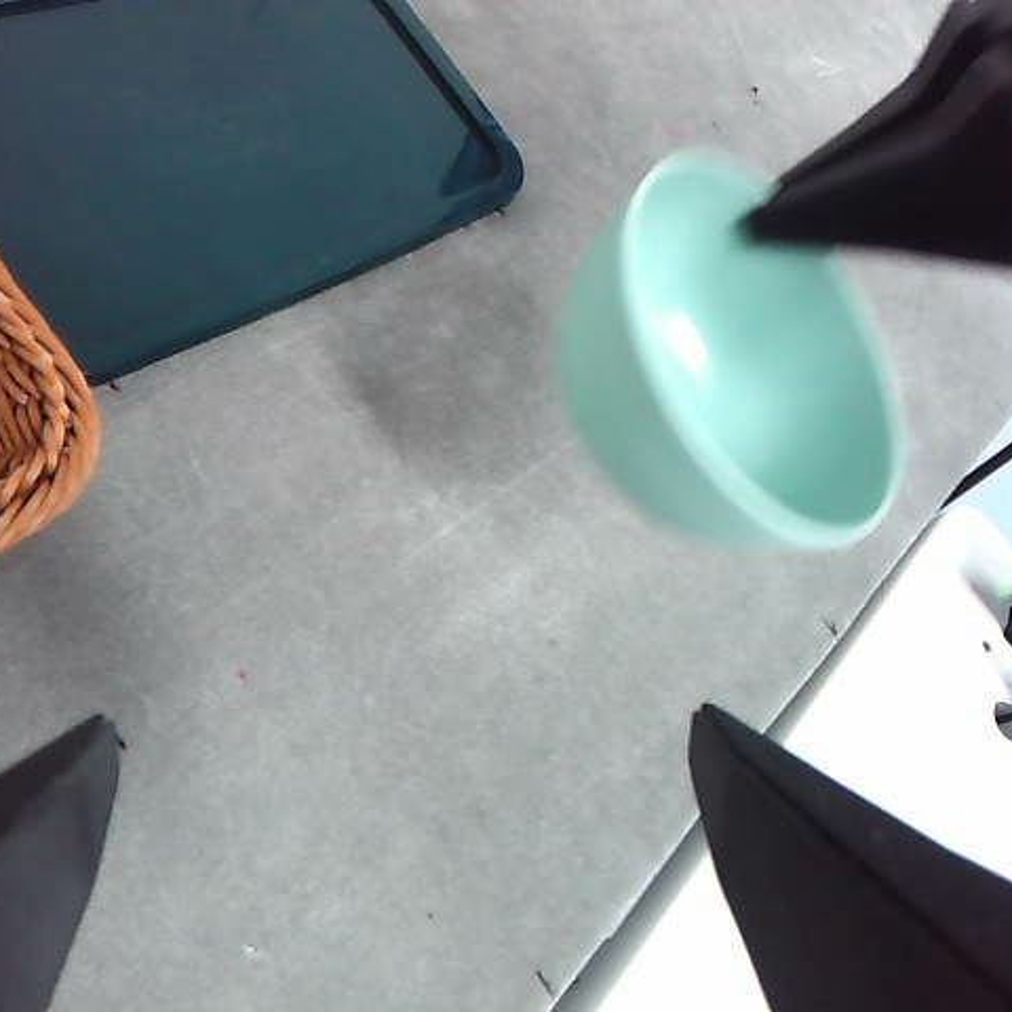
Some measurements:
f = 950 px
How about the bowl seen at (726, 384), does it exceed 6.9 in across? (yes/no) No
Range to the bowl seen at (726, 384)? Around 13.0 in
